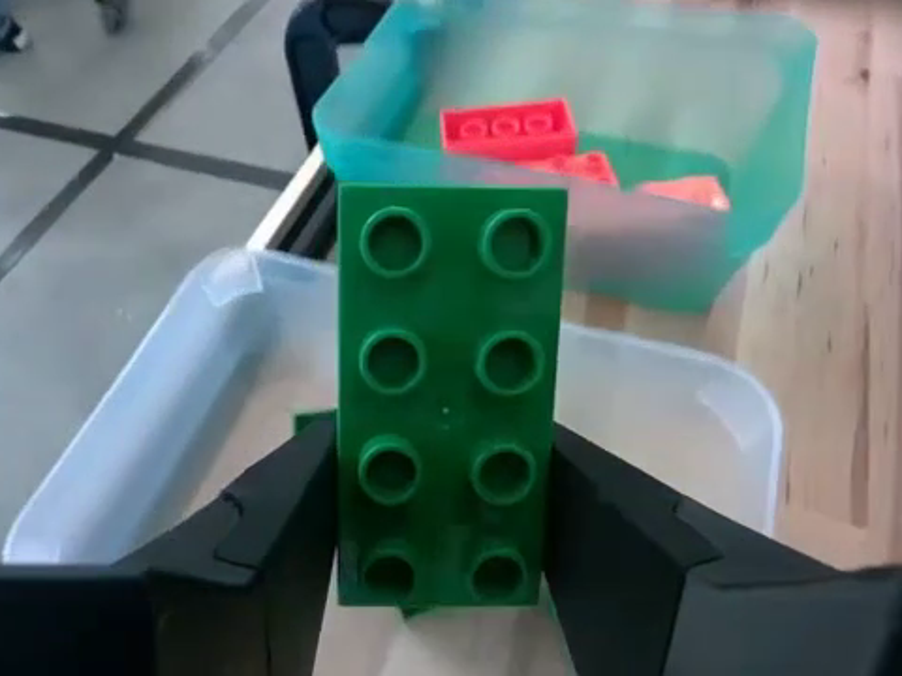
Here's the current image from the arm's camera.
If the only one of the red block @ [523, 132] and the green block @ [448, 250] left unmoved is the one nearest the lens, is the red block @ [523, 132] left unmoved?
no
If a gradient fades the image to black at its top edge, which of the green block @ [448, 250] or the red block @ [523, 132] would be dimmed more?
the red block
Would a rule saying the gripper must be to the right of the red block @ [523, 132], in the camera's view, be satisfied?
no
